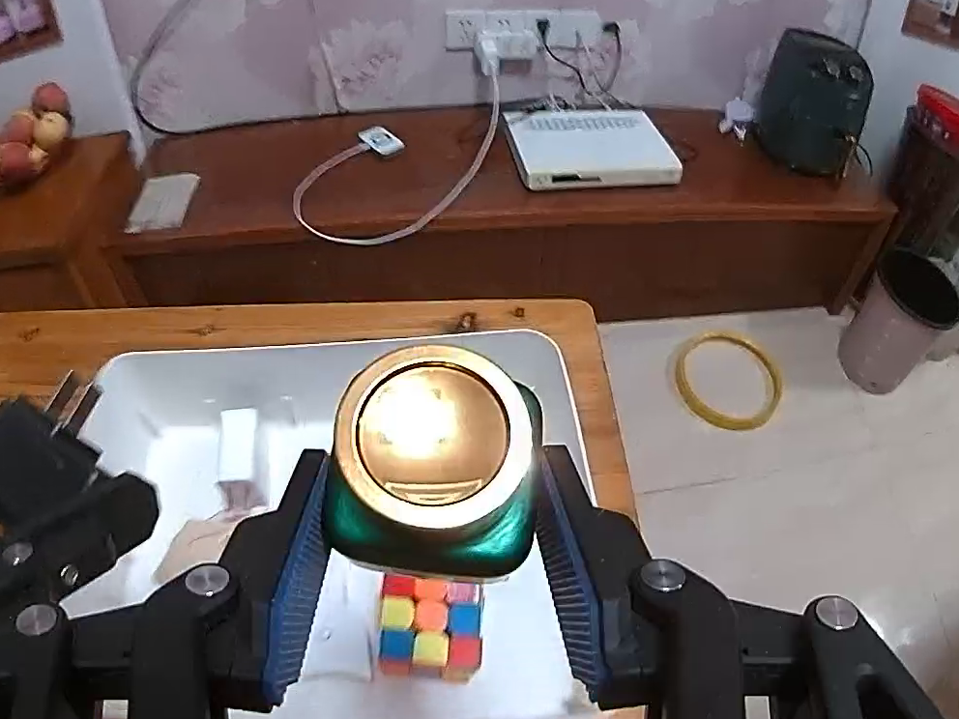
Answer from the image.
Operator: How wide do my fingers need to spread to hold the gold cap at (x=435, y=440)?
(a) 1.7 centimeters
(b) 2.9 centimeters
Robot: b
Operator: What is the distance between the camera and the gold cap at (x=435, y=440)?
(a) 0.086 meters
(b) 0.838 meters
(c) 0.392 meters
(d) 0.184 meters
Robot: a
